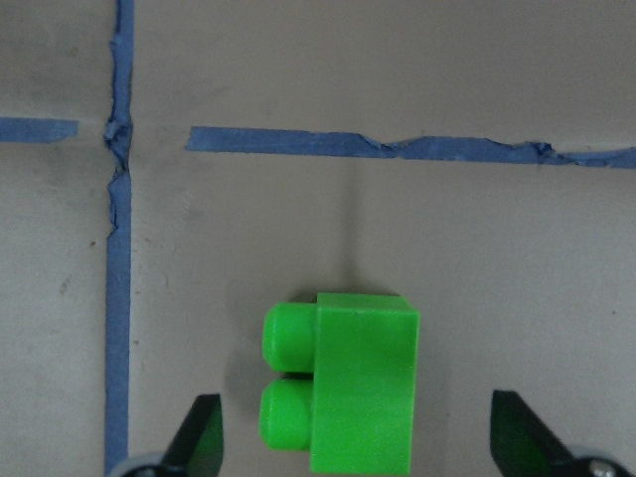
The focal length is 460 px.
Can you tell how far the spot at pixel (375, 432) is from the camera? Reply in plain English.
It's roughly 16.8cm from the lens.

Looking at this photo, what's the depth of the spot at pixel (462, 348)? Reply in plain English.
It's about 20.2cm away.

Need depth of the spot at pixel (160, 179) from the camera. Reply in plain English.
19.3cm from the camera.

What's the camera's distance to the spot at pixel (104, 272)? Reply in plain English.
Approximately 19.5cm.

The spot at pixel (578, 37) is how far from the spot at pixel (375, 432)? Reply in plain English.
About 18.1cm, straight-line.

